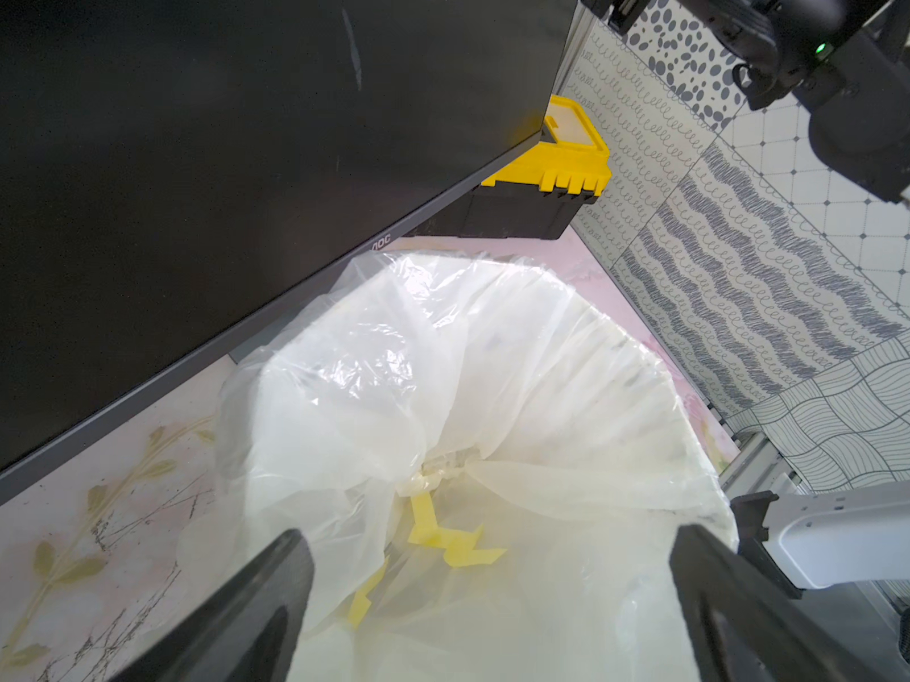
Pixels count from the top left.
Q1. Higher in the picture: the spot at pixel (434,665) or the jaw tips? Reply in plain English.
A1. In the picture, the jaw tips appear higher than the spot at pixel (434,665).

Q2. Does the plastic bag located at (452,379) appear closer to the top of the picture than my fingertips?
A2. Yes.

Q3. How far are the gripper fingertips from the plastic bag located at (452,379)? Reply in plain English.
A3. The straight-line distance between the gripper tips and the plastic bag located at (452,379) is 5.5 inches.

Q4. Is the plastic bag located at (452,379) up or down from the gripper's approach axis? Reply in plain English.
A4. In the gripper's own frame, pointing straight at the plastic bag located at (452,379) requires the gripper to move down.

